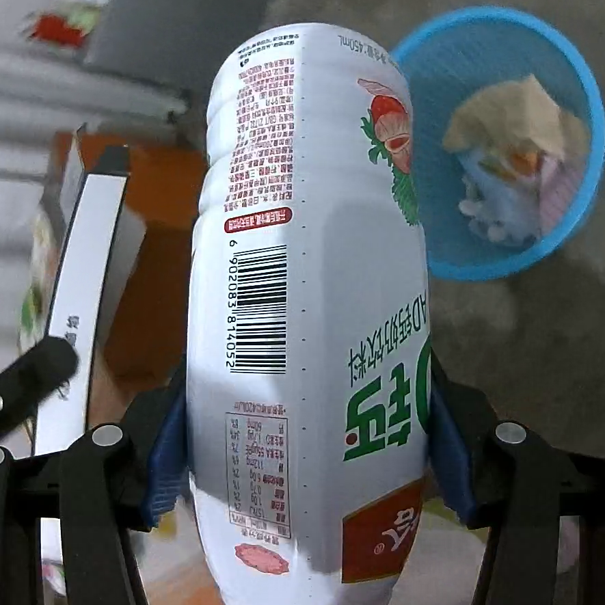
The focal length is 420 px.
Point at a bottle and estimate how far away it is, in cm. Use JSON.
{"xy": [306, 325], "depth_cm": 8.4}
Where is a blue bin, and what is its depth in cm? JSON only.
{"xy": [473, 48], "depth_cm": 40.3}
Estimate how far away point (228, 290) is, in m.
0.090
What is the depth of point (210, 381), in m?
0.088
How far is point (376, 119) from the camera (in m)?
0.101
